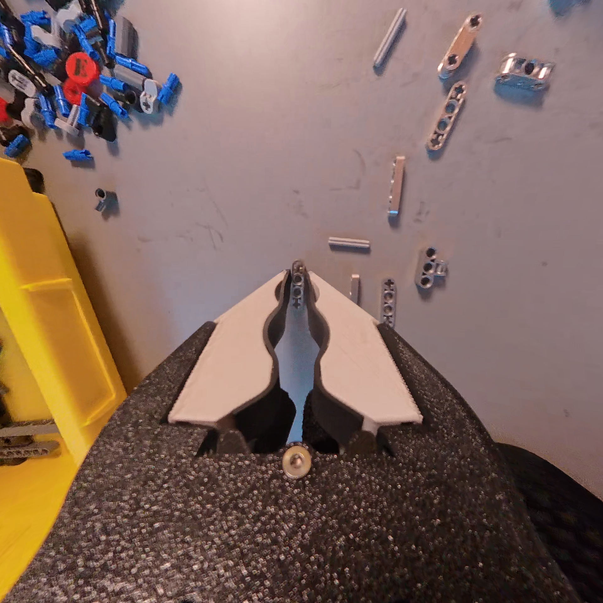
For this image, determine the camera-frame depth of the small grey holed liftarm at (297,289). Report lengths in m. 0.157
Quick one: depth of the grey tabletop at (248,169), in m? 0.147
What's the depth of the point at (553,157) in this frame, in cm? 13.1
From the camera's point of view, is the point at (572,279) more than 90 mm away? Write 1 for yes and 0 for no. 1
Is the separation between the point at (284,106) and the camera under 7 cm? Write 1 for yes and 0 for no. 0
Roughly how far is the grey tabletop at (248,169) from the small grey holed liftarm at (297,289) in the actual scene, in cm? 7.5
